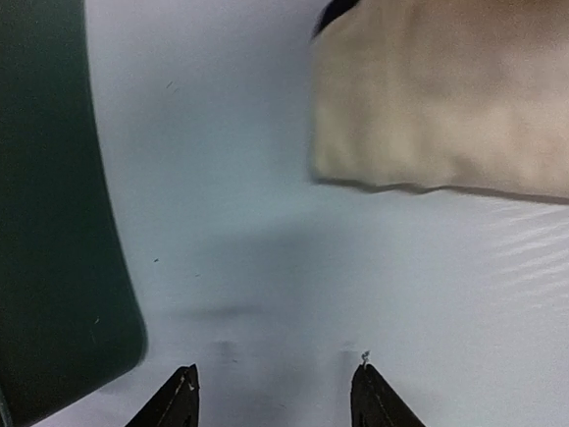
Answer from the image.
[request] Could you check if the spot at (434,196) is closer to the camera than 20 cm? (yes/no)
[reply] yes
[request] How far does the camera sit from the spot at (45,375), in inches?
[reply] 3.5 in
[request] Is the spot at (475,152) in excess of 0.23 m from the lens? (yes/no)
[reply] no
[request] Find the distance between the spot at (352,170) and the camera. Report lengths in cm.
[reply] 11.1 cm
